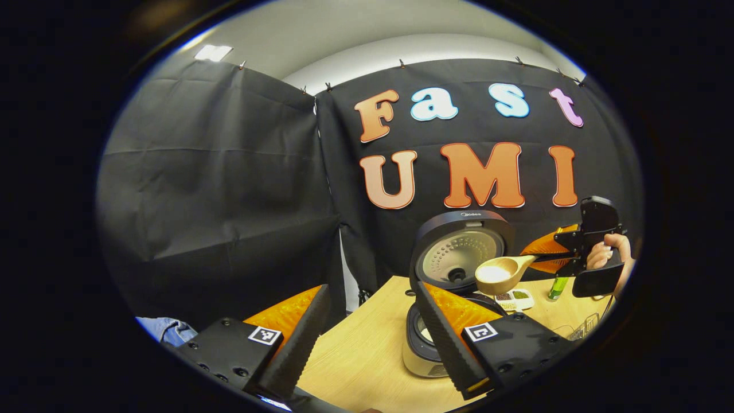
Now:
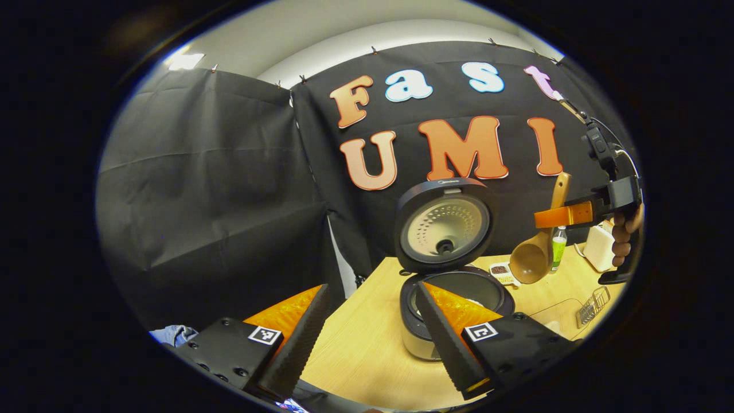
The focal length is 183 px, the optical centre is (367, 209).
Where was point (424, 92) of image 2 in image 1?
[449, 112]
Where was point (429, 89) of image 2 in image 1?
[454, 110]
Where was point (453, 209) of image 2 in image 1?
[471, 241]
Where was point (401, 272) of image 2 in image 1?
[407, 292]
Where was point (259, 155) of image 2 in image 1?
[279, 161]
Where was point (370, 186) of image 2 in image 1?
[386, 204]
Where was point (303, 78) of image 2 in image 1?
[328, 86]
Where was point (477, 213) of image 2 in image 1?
[493, 245]
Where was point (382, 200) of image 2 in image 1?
[396, 219]
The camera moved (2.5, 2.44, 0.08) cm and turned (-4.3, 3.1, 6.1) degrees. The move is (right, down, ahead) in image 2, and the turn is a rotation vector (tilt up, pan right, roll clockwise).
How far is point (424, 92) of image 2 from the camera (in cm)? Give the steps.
Same point in image 1: (449, 112)
Lens distortion: too large to triangulate
Depth by eye ≈ 66.9 cm
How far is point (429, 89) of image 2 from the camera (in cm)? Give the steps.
Same point in image 1: (454, 110)
Lens distortion: too large to triangulate
Depth by eye ≈ 65.3 cm
